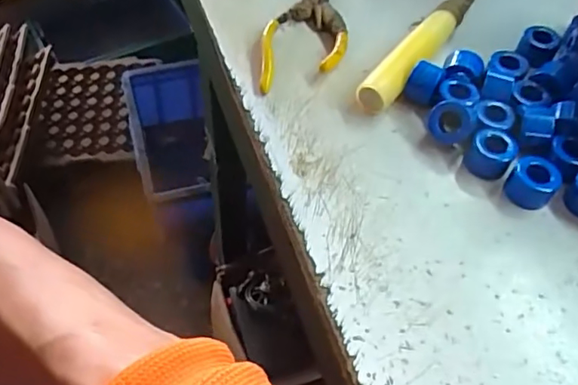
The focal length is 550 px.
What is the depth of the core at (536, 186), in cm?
33.4
